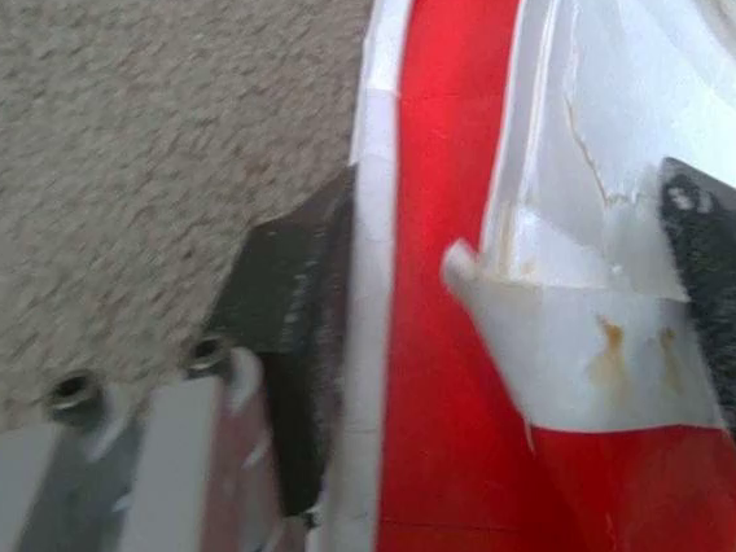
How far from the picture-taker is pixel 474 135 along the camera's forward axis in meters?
0.142

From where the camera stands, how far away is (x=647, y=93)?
0.440ft

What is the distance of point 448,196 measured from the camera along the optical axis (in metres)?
0.140

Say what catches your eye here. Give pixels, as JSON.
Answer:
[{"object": "red-and-white wrapper", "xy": [563, 253]}]

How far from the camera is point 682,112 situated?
0.134 m

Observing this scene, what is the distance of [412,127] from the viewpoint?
0.473 feet
